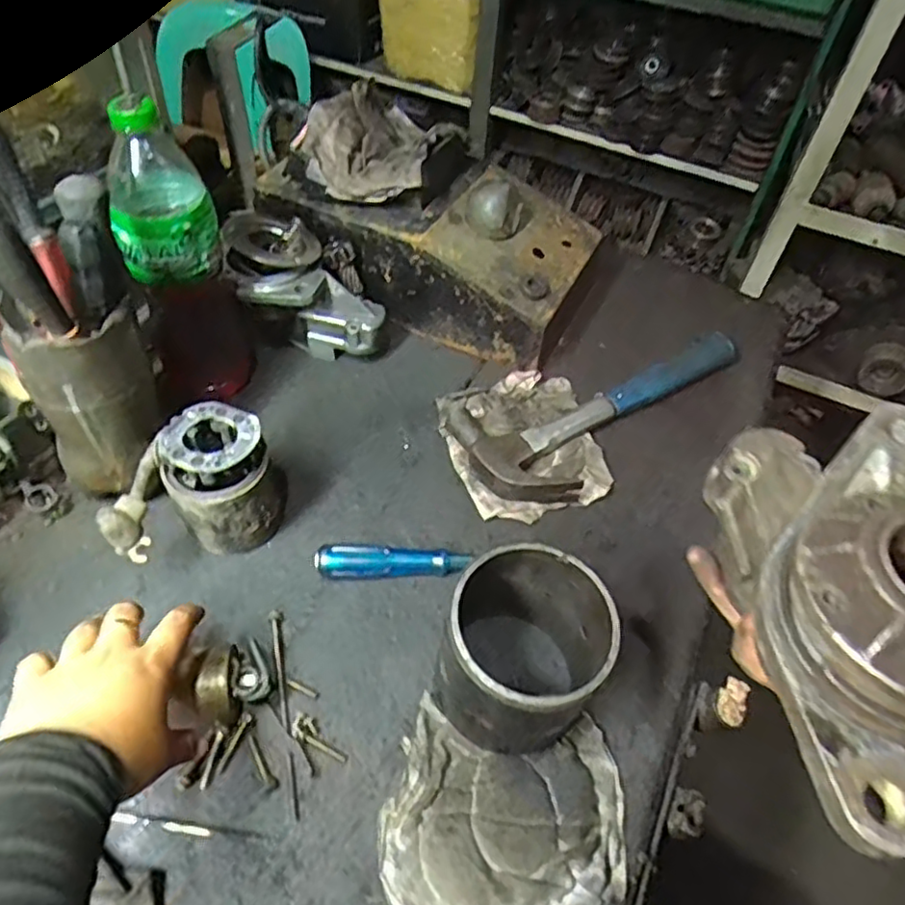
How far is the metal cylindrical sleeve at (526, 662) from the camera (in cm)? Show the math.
Edges: (525, 543), (525, 754)
Physical size ~ 14.6 cm
Size in the image = 754 - 543 = 211 px
Focal length ~ 660 px
Distance from the camera = focal length * physical size / size in the image = 660 * 14.6 / 211 = 45.7 cm
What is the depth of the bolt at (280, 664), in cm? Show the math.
Edges: (275, 611), (284, 728)
Physical size ~ 8.8 cm
Size in the image = sqrt((284 - 275)**2 + (728 - 611)**2) = 117 px
Distance from the camera = focal length * physical size / size in the image = 660 * 8.8 / 117 = 49.6 cm
